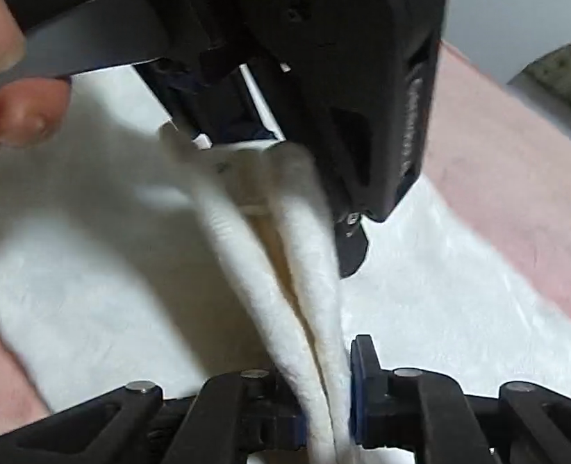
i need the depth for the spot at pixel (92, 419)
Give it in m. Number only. 0.081
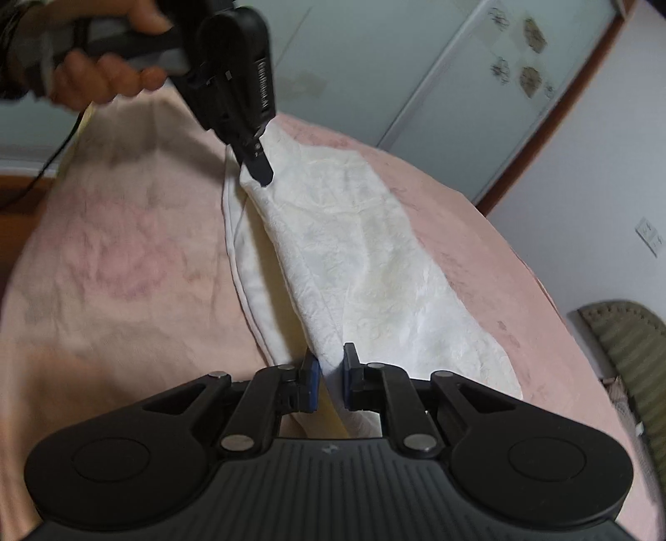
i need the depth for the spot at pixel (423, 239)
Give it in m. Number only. 0.416
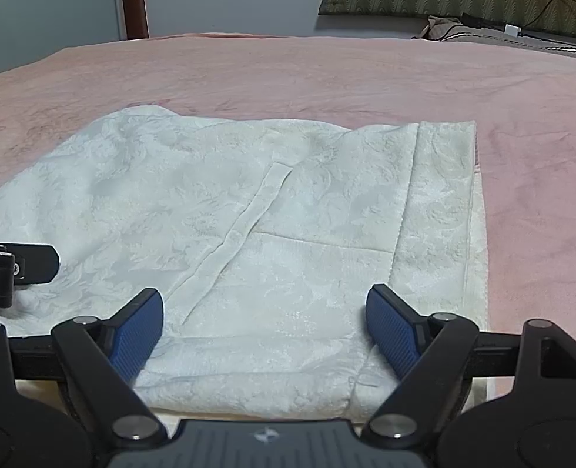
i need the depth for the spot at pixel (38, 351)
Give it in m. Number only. 0.082
